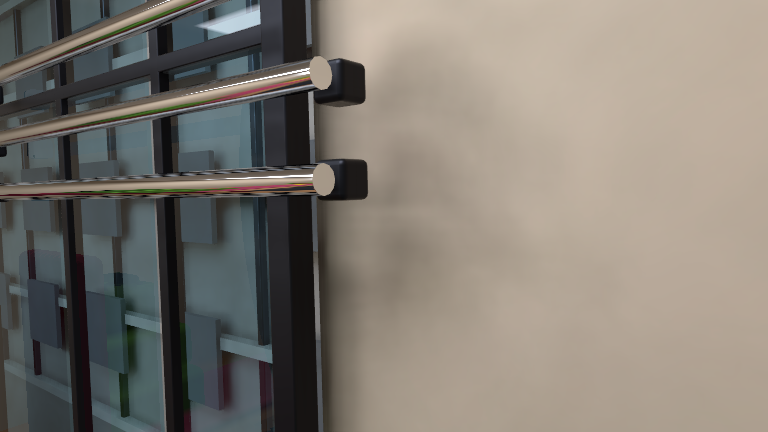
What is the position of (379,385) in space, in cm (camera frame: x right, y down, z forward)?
(-0.8, 30.5, 95.2)

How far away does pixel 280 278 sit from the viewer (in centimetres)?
94.6

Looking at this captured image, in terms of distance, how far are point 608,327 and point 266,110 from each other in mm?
655

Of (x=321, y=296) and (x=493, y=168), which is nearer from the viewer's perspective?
(x=493, y=168)

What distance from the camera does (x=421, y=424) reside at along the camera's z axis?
35.47 inches

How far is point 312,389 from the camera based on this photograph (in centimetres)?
97.6

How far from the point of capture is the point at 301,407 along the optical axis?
3.132ft

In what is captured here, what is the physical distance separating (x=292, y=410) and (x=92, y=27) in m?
0.821

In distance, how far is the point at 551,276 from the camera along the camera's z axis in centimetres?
75.1

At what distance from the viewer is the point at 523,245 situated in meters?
0.773

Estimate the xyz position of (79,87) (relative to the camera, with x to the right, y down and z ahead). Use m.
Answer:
(-0.801, -0.338, 1.393)

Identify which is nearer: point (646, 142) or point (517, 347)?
point (646, 142)

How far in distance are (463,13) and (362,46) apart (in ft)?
0.659

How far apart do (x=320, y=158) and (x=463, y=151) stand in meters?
0.306

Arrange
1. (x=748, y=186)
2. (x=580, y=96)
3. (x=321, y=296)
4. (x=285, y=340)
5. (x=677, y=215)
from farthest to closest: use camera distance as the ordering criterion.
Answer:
(x=321, y=296) > (x=285, y=340) > (x=580, y=96) > (x=677, y=215) > (x=748, y=186)

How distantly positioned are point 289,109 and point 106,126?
0.397 m

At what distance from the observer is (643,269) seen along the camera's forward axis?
2.224 feet

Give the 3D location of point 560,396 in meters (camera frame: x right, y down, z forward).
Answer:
(0.251, 0.257, 0.753)

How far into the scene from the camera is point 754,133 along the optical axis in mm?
600

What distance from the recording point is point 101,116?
1019 millimetres

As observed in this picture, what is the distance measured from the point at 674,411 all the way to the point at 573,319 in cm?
16.0

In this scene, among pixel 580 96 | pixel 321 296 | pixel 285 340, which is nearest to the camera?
pixel 580 96

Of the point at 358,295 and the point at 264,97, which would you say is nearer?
the point at 264,97
